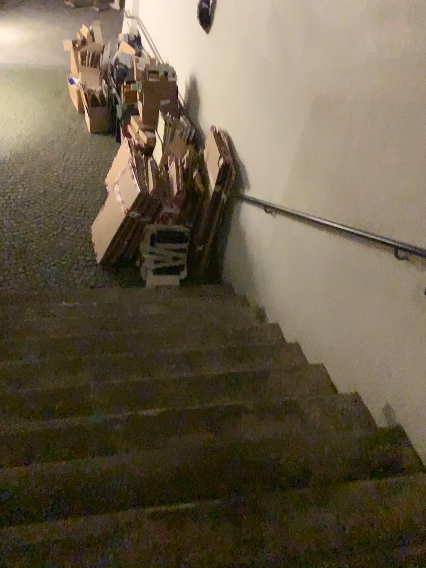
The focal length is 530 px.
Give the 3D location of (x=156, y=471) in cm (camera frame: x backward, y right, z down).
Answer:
(-213, -23, 76)

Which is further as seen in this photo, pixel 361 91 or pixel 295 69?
pixel 295 69

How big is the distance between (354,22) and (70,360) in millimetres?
2391

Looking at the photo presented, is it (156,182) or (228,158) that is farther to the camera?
(156,182)

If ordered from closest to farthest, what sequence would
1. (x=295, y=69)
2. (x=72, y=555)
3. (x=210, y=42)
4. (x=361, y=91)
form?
(x=72, y=555) < (x=361, y=91) < (x=295, y=69) < (x=210, y=42)

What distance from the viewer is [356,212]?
2.67 m

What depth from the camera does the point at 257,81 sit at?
373 centimetres

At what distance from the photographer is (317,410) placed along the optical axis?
2.69 metres

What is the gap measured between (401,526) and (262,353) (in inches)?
64.2

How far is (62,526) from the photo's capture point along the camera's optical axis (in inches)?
68.8

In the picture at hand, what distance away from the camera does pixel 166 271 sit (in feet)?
15.4

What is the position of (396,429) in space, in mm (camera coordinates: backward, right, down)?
(-2402, 835, 665)

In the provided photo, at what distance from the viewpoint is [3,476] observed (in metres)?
1.99

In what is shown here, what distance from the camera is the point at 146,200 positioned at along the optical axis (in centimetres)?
468

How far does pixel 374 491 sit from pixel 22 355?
6.94 feet

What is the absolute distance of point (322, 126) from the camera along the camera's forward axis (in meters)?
2.94

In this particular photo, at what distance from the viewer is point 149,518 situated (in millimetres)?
1825

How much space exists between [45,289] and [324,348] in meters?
2.49

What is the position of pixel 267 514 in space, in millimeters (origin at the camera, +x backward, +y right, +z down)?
(-1908, 198, 830)

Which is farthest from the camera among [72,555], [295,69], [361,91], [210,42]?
[210,42]

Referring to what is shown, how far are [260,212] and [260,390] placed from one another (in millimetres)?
1485

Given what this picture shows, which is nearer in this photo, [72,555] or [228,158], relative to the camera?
[72,555]

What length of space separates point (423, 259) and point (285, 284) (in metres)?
1.42
